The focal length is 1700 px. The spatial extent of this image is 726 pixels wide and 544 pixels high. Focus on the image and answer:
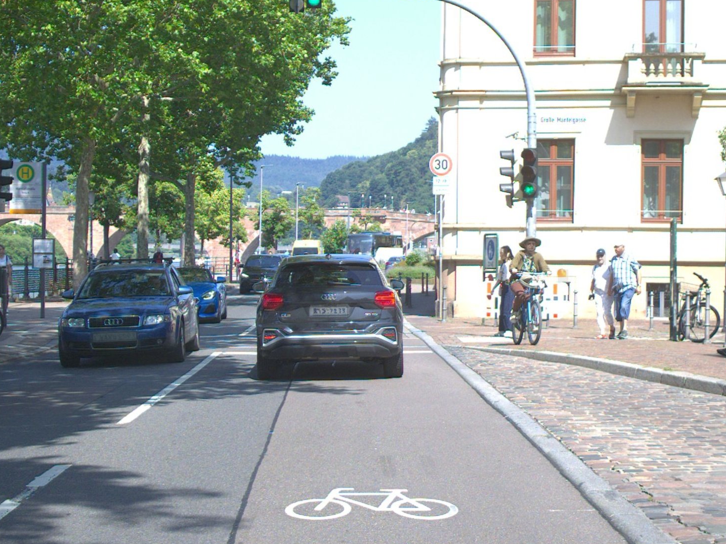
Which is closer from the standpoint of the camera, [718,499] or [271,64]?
[718,499]

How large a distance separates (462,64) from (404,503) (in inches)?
1323

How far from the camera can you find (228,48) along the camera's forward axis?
1817 inches

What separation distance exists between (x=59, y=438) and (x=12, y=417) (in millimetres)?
2331

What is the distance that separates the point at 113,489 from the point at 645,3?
33.6 metres

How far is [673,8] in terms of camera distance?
4255cm

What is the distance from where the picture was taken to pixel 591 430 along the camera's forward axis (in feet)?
45.5

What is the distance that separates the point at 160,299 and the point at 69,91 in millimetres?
22500

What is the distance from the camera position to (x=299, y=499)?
34.2ft

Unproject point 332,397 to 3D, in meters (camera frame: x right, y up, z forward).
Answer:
(-0.32, -1.32, 17.92)

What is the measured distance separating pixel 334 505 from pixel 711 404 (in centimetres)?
697

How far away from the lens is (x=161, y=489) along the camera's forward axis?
11.1 metres

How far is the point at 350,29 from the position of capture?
46.7 meters

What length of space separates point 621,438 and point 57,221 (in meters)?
25.9

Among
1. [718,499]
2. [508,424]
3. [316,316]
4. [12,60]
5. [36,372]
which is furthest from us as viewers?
[12,60]

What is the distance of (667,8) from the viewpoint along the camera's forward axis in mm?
42487

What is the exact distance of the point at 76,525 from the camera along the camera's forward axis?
379 inches

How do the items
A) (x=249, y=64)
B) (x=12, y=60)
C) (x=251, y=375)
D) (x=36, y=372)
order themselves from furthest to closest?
1. (x=12, y=60)
2. (x=249, y=64)
3. (x=36, y=372)
4. (x=251, y=375)

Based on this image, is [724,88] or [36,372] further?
[724,88]

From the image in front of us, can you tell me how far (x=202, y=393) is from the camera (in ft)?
60.3

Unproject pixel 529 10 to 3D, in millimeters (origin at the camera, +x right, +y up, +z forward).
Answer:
(4201, 6537, 42779)

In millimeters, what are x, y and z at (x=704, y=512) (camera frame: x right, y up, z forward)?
(1941, -1354, 9659)

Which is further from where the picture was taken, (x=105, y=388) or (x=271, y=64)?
(x=271, y=64)
